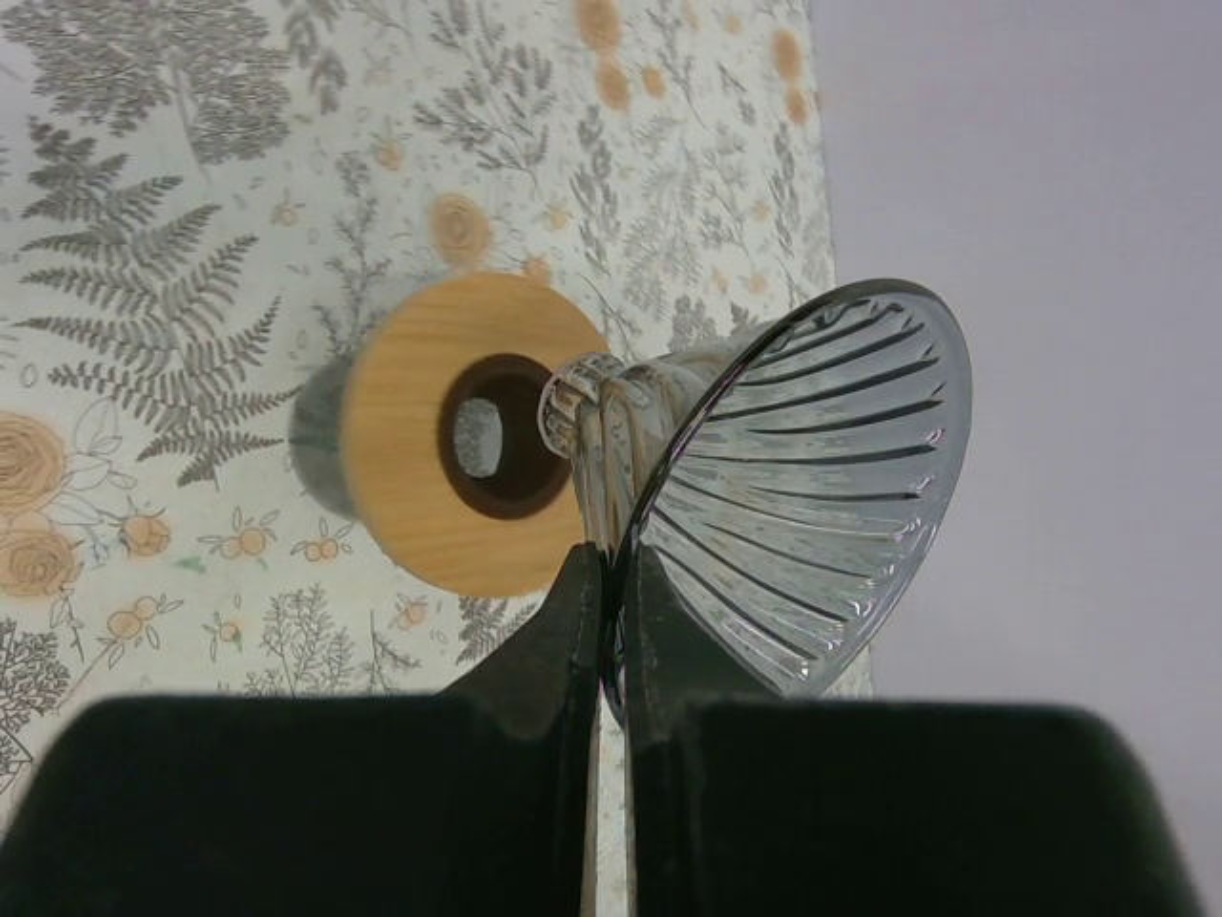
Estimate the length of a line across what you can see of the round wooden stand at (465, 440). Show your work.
True size ≈ 11.3 cm
Edges: (445, 589), (488, 272)
Size in pixels = √((488 - 445)² + (589 - 272)²) = 320 px
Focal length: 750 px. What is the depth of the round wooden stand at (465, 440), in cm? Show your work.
Depth = focal length · true size / size in pixels = 750 · 11.3 / 320 = 26.5 cm
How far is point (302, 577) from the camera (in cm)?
36.7
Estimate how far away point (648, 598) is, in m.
0.11
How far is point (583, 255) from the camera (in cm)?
47.6
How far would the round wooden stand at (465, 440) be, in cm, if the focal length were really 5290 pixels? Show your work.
Depth = focal length · true size / size in pixels = 5290 · 11.3 / 320 = 186.8 cm
